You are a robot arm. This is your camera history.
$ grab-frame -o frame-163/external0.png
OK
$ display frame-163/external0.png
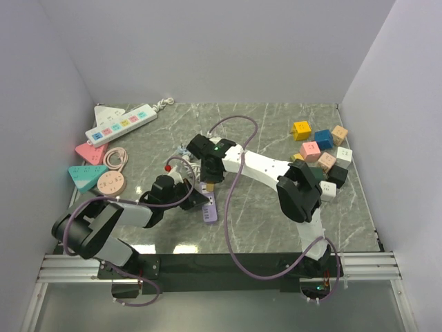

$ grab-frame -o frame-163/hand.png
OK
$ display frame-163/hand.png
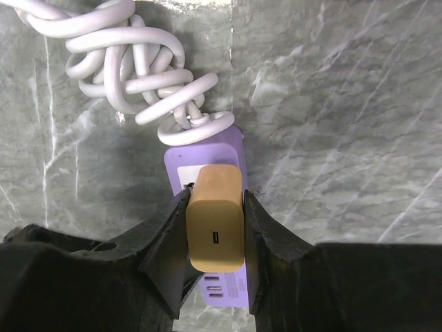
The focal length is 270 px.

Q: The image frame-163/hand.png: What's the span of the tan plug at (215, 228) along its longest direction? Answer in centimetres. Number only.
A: 5.9
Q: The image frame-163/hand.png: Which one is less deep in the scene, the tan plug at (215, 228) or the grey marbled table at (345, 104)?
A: tan plug
